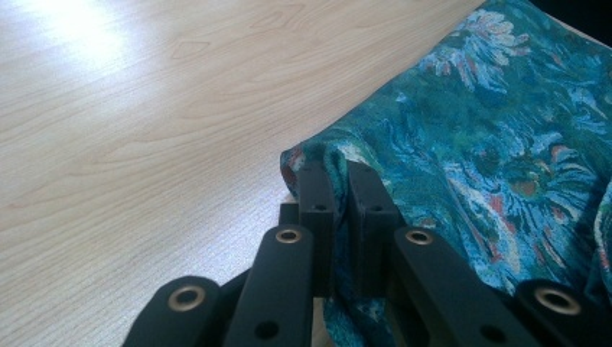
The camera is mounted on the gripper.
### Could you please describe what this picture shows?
A black two-fingered gripper is pinching the edge of a teal, flower-patterned piece of fabric on a light wood-grain surface.

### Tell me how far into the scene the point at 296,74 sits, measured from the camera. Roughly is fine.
Depth: 9 in.

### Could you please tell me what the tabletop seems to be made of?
It seems to be made of light wood or a wood-look laminate.

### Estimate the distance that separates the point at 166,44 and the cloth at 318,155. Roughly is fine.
Best guess: 7 in.

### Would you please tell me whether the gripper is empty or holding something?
Holding something

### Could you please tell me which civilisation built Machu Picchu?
Machu Picchu was built by the Inca civilisation.

